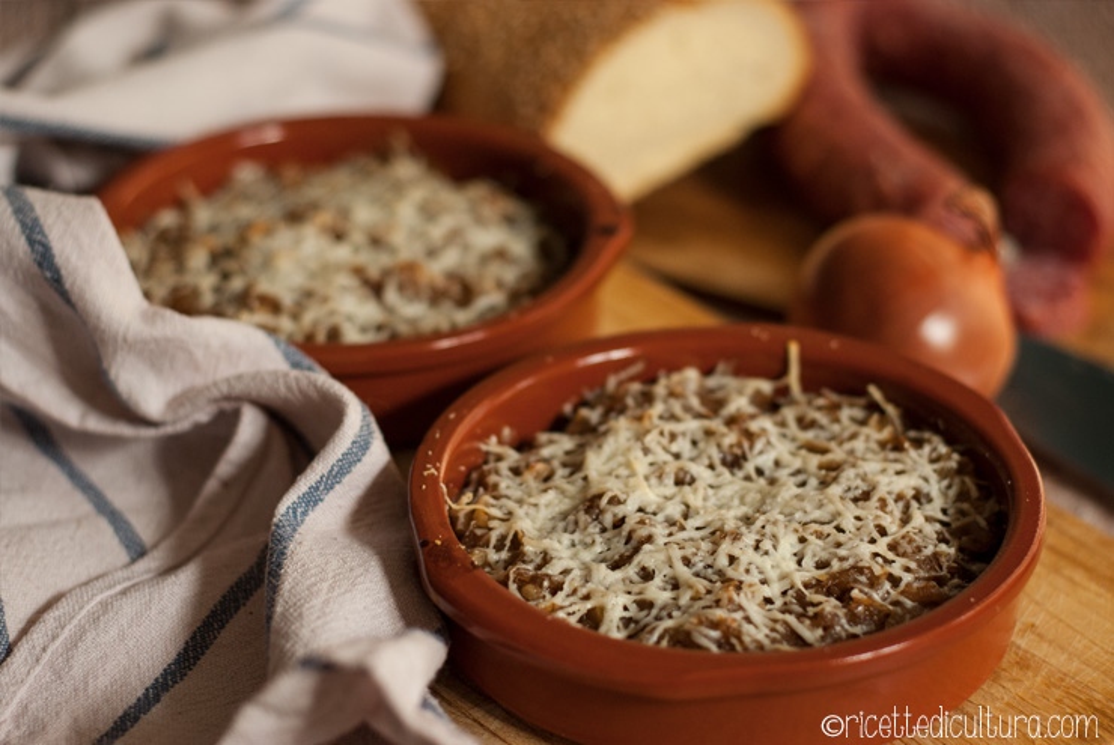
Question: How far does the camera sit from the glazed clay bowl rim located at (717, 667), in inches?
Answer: I'd say 14.6 inches.

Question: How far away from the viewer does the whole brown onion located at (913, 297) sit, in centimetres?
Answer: Approximately 51.7 centimetres.

